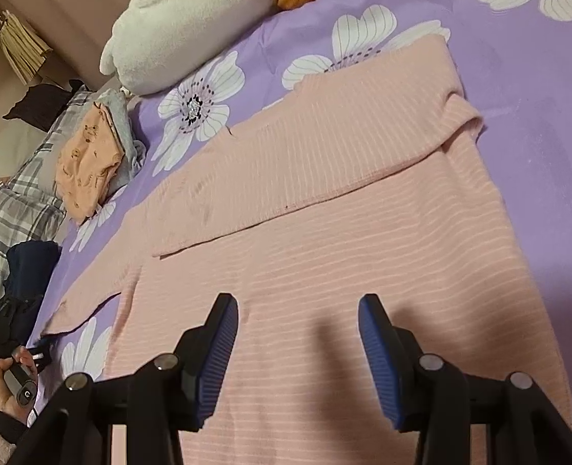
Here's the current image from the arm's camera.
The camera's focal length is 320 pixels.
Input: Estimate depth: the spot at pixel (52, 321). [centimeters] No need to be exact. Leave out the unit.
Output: 46
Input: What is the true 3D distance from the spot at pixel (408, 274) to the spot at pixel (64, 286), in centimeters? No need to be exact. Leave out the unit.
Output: 64
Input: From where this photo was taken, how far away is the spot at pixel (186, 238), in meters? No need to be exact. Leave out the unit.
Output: 0.30
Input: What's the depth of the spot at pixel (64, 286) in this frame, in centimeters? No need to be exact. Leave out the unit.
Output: 52
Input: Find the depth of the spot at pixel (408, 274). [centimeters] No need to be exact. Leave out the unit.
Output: 16
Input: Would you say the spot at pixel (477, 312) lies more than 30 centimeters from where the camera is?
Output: No.
